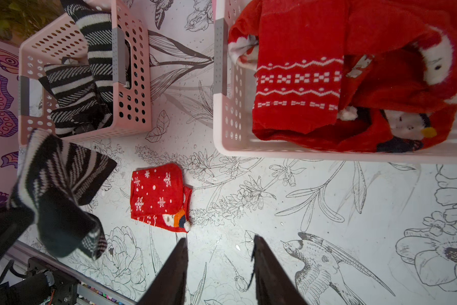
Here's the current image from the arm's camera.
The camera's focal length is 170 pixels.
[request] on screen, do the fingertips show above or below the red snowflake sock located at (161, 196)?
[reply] below
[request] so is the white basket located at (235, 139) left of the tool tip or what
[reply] no
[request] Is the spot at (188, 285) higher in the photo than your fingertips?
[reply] no
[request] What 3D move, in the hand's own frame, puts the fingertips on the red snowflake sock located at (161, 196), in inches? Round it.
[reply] 4 in left, then 4 in down, then 7 in forward
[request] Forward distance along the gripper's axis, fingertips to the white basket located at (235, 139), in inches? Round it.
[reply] 6 in
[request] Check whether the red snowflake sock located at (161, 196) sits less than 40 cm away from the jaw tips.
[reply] yes
